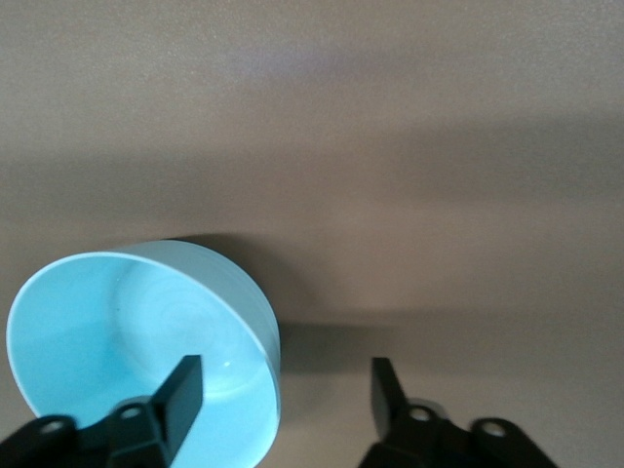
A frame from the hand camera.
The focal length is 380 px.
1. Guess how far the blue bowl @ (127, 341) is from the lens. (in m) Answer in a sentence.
The blue bowl @ (127, 341) has a depth from the camera of 0.203 meters.
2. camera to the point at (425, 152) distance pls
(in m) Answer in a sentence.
Looking through the camera, the point at (425, 152) is about 0.150 meters away.
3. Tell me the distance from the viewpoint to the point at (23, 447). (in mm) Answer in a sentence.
The point at (23, 447) lies at roughly 96 millimeters from the camera.
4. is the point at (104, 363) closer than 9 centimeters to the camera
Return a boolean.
False
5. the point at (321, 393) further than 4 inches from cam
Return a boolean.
True
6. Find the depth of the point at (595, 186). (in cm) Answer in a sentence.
The distance from the camera to the point at (595, 186) is 14.5 centimeters.
